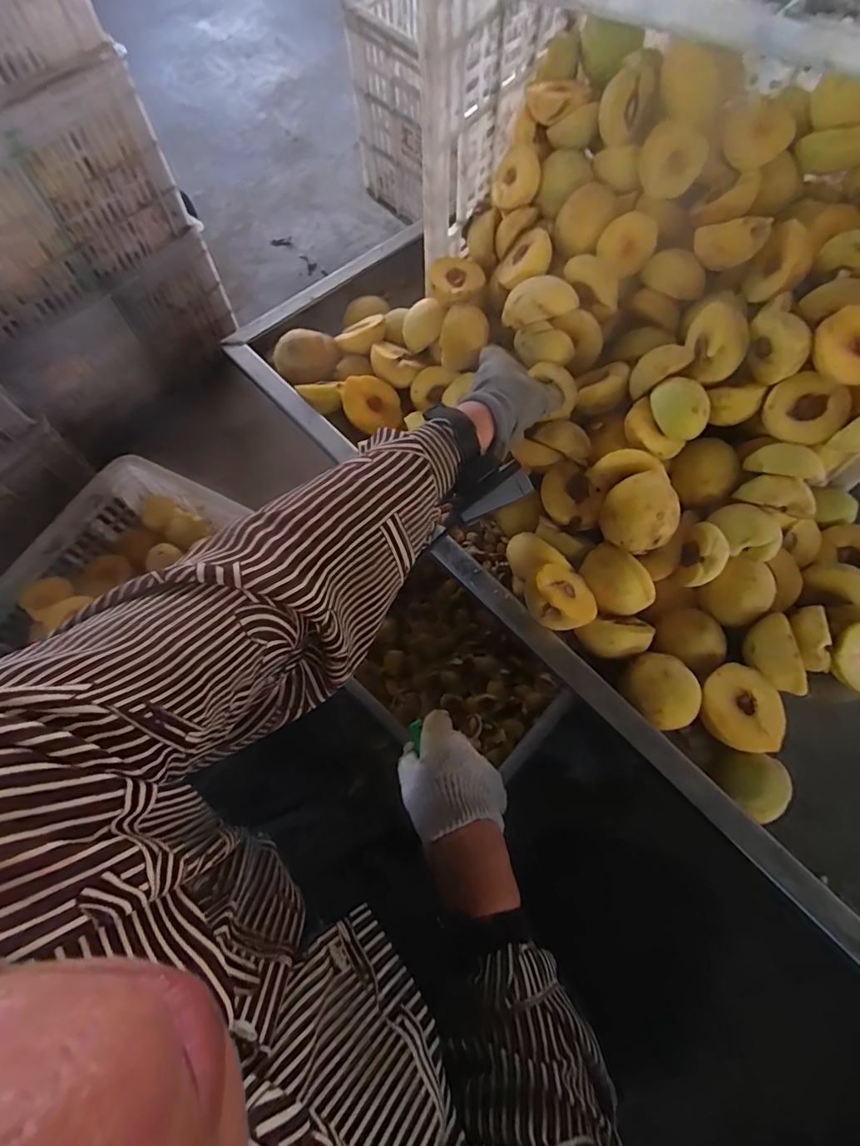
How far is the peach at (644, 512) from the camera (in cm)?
48.0
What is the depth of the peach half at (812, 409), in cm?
47.7
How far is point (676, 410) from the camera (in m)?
0.470
